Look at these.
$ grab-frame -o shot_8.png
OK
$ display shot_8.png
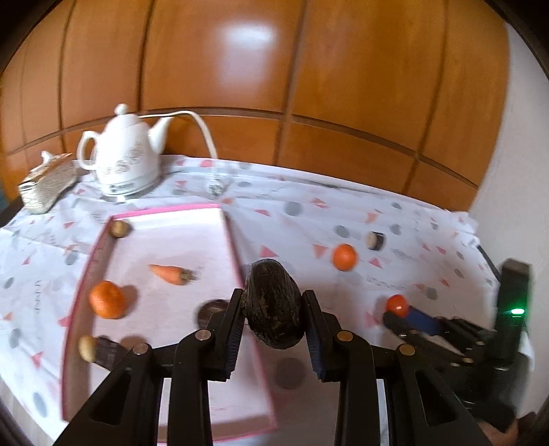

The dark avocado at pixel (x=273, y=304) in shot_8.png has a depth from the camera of 3.7in.
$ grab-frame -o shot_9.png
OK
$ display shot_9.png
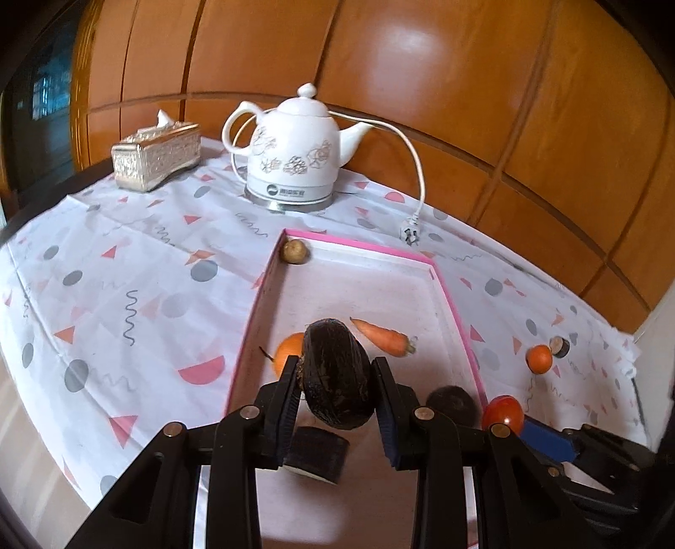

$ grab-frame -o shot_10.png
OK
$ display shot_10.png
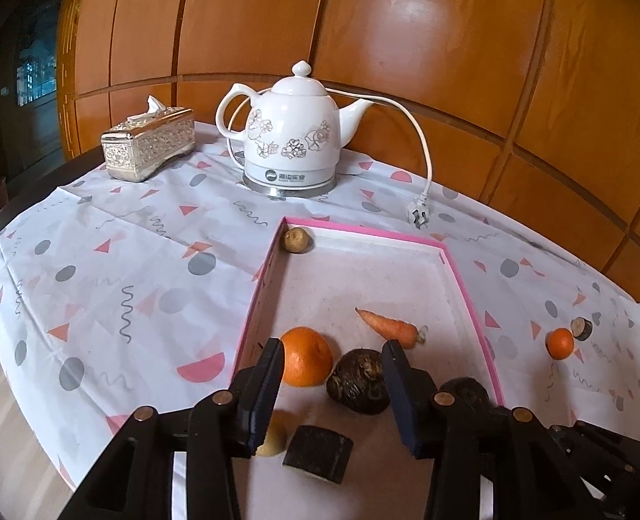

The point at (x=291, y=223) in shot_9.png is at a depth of 13.6in.
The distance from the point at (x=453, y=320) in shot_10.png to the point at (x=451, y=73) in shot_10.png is 15.8in.
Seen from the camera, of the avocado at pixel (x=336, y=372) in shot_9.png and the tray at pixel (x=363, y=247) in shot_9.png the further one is the tray.
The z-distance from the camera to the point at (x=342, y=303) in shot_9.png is 10.1in.
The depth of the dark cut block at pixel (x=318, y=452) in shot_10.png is 4.6in.
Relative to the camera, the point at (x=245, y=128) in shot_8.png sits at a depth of 17.6in.
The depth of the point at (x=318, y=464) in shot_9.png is 4.6in.
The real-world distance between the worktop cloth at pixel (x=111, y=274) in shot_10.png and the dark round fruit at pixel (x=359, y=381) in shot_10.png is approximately 10.6in.
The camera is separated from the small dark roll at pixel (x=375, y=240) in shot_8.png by 13.3in.
